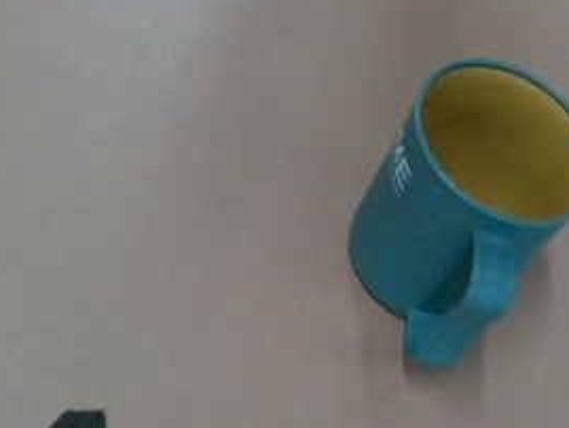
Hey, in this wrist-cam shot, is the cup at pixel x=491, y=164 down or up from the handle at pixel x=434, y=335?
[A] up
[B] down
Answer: A
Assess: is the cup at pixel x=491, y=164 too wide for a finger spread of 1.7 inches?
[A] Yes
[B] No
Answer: A
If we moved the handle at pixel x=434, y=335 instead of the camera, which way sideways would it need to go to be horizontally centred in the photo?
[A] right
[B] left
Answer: B
